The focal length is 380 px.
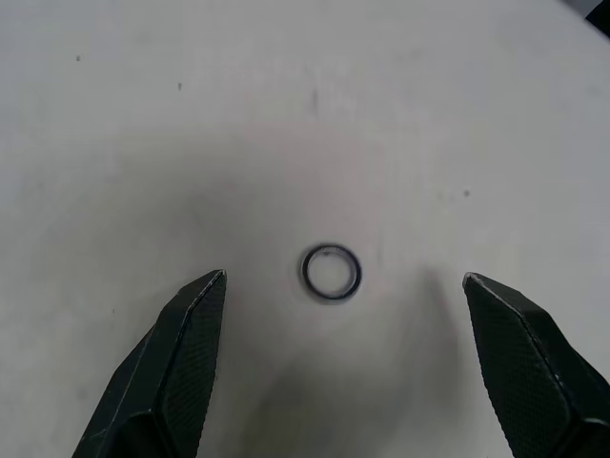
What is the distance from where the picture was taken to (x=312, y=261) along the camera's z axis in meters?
0.117

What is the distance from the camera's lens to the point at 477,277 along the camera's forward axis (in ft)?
0.330

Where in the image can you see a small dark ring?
[332, 272]

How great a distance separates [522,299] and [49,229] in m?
0.129

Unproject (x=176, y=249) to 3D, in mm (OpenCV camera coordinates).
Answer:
(-37, 6, 114)

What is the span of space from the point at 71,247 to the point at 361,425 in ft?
0.316

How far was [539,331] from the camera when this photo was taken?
0.241 ft

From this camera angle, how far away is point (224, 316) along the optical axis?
0.351 ft

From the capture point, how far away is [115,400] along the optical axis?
2.47 inches

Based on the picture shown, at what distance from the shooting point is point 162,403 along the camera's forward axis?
0.063 meters

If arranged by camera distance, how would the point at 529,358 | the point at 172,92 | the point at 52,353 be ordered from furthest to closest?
the point at 172,92 > the point at 52,353 > the point at 529,358

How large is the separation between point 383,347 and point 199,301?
5.6cm

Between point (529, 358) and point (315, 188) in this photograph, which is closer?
point (529, 358)

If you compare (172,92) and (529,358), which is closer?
(529,358)

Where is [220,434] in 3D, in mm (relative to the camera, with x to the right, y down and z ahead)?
(-20, 51, 93)

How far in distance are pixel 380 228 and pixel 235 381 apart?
65 millimetres

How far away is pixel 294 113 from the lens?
144 millimetres

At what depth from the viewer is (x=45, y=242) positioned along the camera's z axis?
110 millimetres
